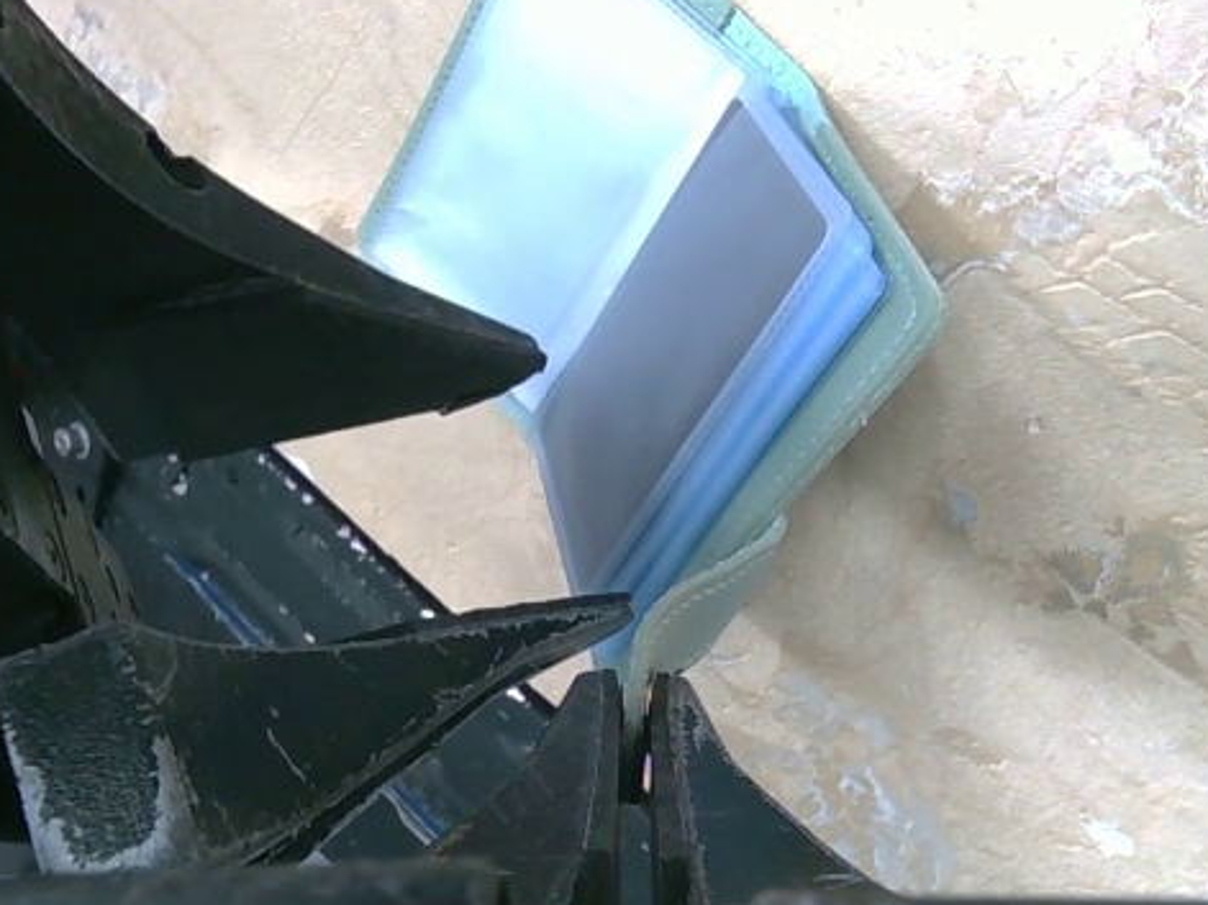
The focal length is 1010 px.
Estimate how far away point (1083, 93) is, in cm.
16.8
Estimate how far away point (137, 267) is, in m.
0.126
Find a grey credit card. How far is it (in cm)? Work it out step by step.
Pixel: (739, 229)
Edge pixels: (557, 524), (783, 163)
Span in pixels = sqrt((783 - 557)**2 + (524 - 163)**2) = 426 px
Actual span ~ 8.1 cm
Distance = focal length * actual span / span in pixels = 1010 * 8.1 / 426 = 19.2 cm
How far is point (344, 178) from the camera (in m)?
0.271
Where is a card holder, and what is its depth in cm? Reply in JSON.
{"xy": [539, 165], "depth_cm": 22.8}
